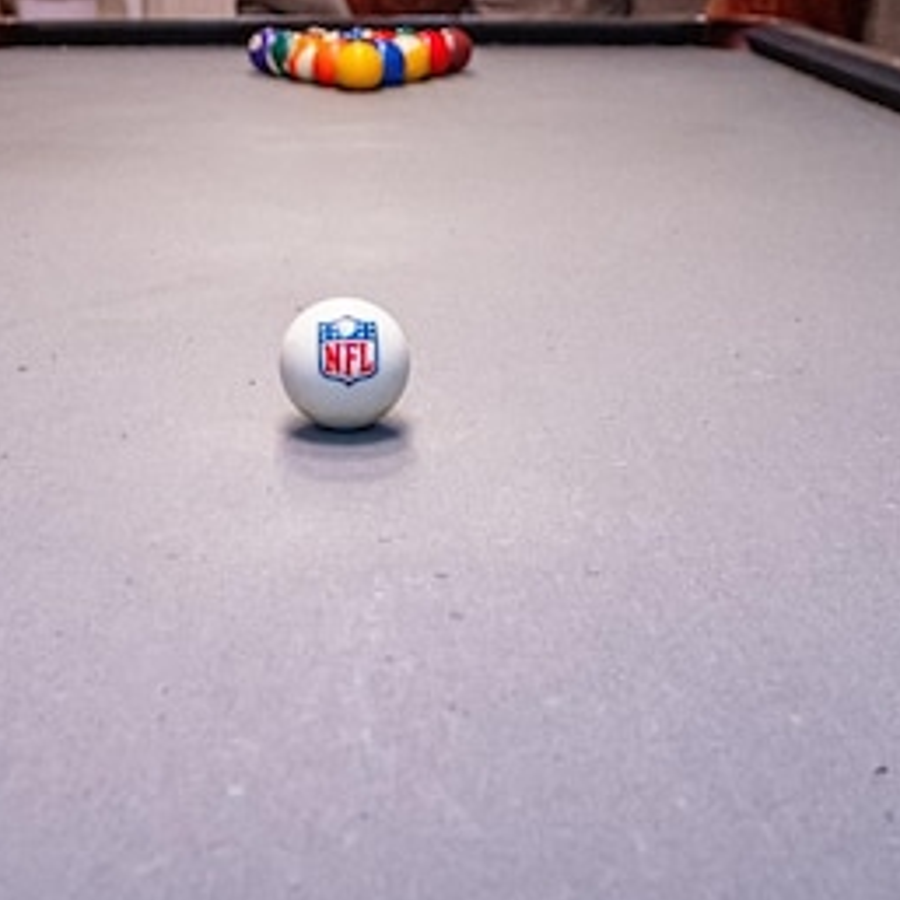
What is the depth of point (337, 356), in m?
0.986
